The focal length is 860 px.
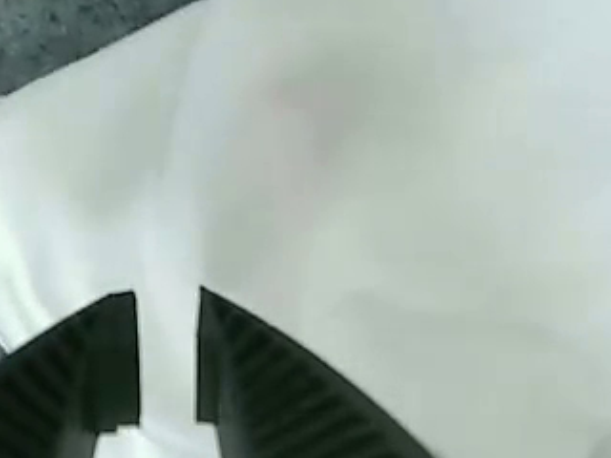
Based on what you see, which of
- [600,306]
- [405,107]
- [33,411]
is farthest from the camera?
[600,306]

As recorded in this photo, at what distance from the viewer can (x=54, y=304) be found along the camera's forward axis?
15.7 cm

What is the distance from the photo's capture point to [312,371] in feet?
0.368

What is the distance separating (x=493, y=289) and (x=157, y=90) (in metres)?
0.074

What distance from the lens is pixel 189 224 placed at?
0.506 ft

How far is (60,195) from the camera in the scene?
154 millimetres

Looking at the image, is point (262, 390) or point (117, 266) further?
point (117, 266)

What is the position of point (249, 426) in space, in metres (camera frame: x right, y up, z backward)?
(-0.007, -0.023, -0.103)

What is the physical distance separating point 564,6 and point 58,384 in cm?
11.1

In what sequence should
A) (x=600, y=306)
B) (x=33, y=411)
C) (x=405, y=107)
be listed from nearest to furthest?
(x=33, y=411), (x=405, y=107), (x=600, y=306)

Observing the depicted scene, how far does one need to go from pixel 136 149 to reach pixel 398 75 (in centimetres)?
4.8

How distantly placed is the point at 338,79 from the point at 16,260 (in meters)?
0.069

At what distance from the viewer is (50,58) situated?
15.9 cm

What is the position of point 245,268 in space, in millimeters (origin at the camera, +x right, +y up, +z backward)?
(-11, -7, -158)

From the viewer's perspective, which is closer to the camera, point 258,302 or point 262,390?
point 262,390

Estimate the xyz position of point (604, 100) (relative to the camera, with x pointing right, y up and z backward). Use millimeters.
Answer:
(54, 24, -165)

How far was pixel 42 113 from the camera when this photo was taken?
0.514 ft

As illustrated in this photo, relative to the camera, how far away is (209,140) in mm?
151

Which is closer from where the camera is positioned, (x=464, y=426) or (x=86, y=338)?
(x=86, y=338)

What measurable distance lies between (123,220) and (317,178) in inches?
1.43

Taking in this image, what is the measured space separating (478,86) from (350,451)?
8.1 cm

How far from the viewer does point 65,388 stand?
4.19 inches

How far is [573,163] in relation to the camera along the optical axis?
169 millimetres
